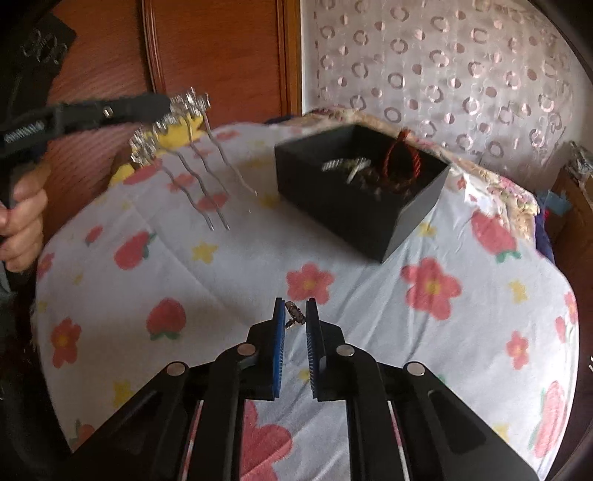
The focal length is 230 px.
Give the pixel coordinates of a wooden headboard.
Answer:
(208, 56)

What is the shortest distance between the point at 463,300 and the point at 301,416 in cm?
14.6

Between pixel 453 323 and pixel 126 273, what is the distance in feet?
0.91

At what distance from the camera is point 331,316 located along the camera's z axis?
14.4 centimetres

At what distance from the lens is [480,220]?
205 millimetres

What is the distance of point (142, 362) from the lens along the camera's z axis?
118mm

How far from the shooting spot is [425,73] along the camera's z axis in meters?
1.13

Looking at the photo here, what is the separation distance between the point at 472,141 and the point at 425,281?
1912 mm

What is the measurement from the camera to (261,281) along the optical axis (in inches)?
6.44

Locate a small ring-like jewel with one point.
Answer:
(294,315)

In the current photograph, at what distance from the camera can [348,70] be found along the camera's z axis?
1480mm

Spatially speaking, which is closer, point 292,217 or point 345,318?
point 345,318

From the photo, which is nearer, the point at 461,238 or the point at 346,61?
the point at 461,238

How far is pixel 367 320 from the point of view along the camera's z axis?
0.14 m

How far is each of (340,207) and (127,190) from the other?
309 millimetres

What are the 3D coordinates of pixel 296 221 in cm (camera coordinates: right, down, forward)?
(0.1, -2.5, 20.4)

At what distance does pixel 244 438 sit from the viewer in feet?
0.30

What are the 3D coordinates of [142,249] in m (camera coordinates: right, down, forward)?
(-0.149, 0.000, 0.187)

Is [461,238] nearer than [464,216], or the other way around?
[461,238]
